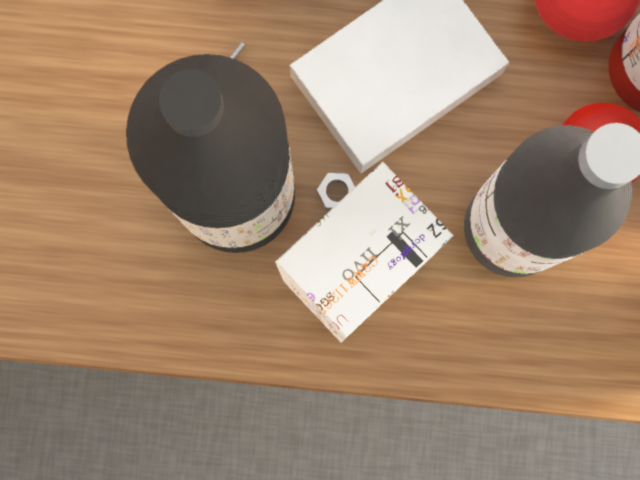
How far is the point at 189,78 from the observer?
0.56 m

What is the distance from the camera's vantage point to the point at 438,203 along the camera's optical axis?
871mm

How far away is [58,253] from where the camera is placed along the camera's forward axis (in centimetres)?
86.7

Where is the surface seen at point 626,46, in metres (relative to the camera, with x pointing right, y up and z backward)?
(0.218, 0.138, -0.830)

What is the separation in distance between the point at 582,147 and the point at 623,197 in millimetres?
92

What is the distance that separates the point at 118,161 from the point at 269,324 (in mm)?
167

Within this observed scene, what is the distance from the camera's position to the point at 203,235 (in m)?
0.77

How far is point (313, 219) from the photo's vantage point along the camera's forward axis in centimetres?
87.0

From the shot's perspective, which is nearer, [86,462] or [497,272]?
[497,272]

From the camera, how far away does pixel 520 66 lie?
88.2cm

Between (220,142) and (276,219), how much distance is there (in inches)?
7.90

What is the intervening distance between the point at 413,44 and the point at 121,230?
255 mm

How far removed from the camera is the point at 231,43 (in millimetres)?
884

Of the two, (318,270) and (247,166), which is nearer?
(247,166)

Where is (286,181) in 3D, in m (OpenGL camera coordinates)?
(-0.021, 0.036, -0.724)

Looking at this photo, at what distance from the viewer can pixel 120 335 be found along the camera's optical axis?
86.1 cm

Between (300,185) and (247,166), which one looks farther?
(300,185)

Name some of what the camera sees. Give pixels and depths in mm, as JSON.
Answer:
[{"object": "box", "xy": [362, 251], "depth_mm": 701}, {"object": "nut", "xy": [330, 180], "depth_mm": 859}]
